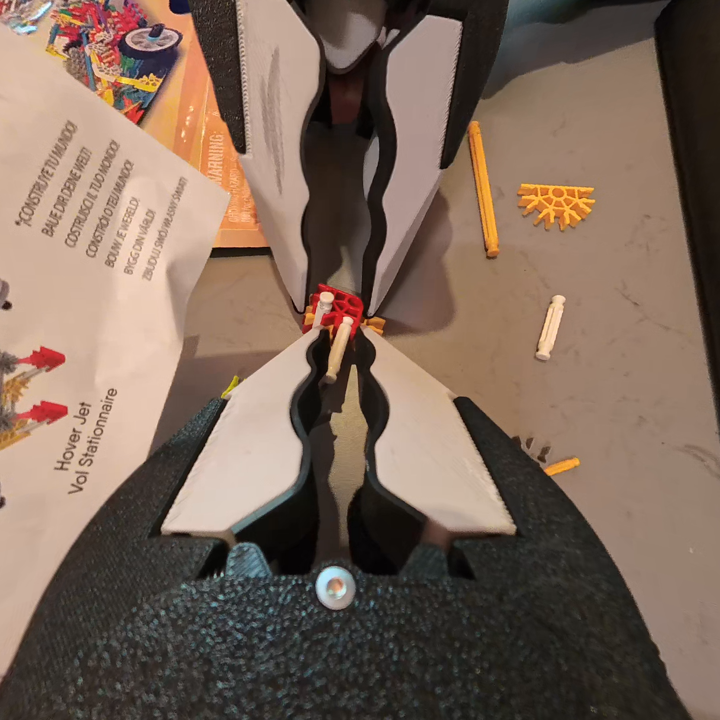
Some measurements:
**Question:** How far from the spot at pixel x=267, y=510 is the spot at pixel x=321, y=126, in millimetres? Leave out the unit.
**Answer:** 222

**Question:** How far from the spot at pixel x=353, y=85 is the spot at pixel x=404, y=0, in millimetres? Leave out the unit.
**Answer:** 44

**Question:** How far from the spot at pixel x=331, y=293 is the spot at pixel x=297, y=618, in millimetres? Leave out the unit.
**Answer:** 121

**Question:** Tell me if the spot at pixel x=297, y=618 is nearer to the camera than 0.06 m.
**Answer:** Yep

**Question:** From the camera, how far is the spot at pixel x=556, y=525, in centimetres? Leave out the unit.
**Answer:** 6.5

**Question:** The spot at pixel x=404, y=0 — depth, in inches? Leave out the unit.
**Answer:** 4.3

